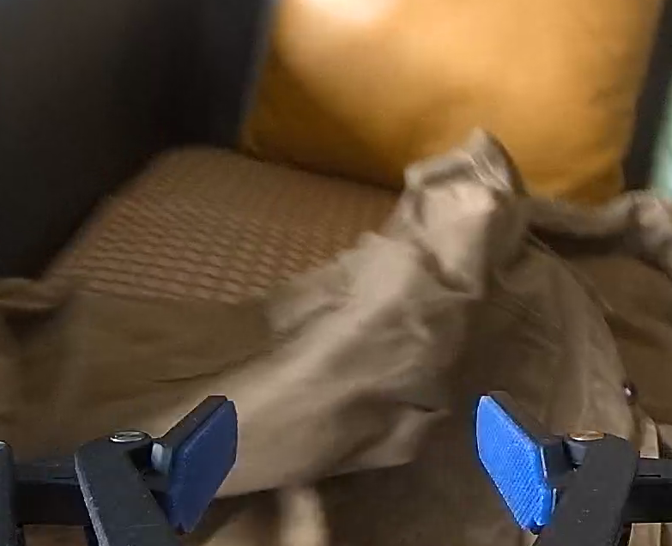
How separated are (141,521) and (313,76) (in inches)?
23.98

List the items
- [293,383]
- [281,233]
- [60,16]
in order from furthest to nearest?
[281,233], [60,16], [293,383]

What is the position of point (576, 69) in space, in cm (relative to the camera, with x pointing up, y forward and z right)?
(19.4, 55.6, 22.7)

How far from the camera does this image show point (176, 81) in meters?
0.63

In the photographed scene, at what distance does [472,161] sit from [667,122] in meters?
0.33

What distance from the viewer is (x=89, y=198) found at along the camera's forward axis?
1.656ft

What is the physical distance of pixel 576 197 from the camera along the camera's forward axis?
24.09 inches

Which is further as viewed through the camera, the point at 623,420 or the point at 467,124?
the point at 467,124

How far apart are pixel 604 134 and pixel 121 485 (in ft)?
2.00

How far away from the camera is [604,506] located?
0.08 metres

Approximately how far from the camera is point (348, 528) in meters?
0.31

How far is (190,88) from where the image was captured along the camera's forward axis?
66.5 centimetres

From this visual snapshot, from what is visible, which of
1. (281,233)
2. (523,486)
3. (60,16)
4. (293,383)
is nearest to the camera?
(523,486)

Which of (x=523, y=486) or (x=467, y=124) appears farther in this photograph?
(x=467, y=124)

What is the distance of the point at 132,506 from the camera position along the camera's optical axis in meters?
0.08

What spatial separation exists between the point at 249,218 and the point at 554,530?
0.51m

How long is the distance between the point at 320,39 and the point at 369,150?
12.6 cm

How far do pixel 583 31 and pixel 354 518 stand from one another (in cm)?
47.8

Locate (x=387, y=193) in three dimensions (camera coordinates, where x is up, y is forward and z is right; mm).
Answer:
(80, 638, 52)

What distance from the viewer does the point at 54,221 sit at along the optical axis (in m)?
0.46

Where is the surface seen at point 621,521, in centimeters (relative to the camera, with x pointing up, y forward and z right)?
(-3.3, 7.4, 3.7)

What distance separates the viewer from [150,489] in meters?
0.09

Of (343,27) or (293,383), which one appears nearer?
(293,383)
